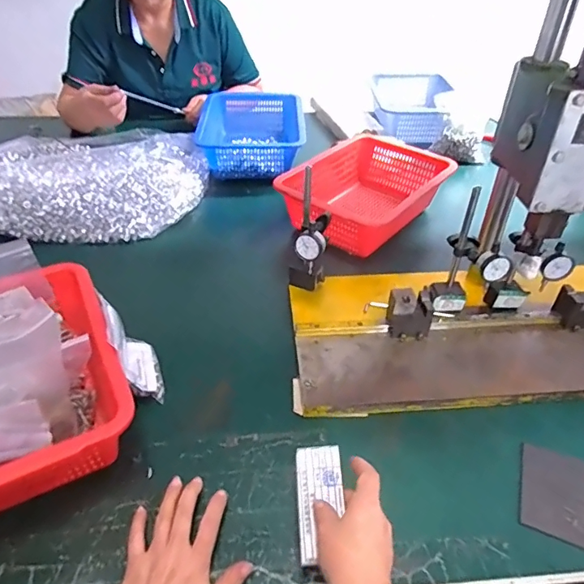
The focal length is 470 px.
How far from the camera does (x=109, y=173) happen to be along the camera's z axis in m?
0.968

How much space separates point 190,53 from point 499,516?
1322mm

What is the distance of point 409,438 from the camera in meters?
0.555

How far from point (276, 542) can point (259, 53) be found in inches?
53.45

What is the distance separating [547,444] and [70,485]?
536 millimetres

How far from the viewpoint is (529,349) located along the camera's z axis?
2.086 ft

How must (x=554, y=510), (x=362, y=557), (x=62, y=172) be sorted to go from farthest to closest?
(x=62, y=172) > (x=554, y=510) > (x=362, y=557)

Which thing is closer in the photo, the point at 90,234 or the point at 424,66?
the point at 90,234

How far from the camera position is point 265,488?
507 mm

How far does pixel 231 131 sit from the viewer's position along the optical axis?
127.1 cm

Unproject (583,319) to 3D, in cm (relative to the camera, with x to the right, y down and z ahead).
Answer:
(41.0, 3.9, 66.5)

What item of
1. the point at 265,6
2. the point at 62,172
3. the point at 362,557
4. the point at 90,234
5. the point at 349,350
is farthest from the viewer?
the point at 265,6

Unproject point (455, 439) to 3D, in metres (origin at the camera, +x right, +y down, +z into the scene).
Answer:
(0.190, 0.171, 0.550)

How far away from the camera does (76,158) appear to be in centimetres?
112.3

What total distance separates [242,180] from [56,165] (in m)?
0.423

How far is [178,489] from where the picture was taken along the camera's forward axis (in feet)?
1.589

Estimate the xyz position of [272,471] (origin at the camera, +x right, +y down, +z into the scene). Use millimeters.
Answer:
(-21, 198, 521)

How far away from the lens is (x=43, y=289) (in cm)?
63.0

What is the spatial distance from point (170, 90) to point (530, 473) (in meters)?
1.286

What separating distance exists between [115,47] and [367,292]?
1.038 m

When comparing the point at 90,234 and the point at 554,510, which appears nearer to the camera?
the point at 554,510

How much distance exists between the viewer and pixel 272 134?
1.273 metres

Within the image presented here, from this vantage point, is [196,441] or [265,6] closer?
[196,441]
